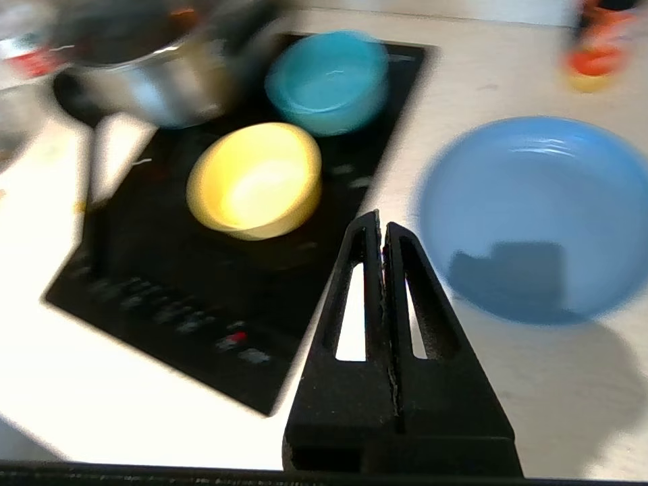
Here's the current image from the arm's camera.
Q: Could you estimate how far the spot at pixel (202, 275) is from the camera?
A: 43.0 centimeters or so.
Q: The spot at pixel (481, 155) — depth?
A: The camera is 40.9 centimeters from the spot at pixel (481, 155).
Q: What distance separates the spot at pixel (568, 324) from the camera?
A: Its depth is about 31.4 centimeters.
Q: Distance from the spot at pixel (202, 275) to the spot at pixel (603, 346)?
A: Straight line: 34.8 centimeters.
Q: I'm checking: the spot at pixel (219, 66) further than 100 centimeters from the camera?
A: No.
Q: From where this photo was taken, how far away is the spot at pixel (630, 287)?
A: About 31.9 centimeters from the camera.
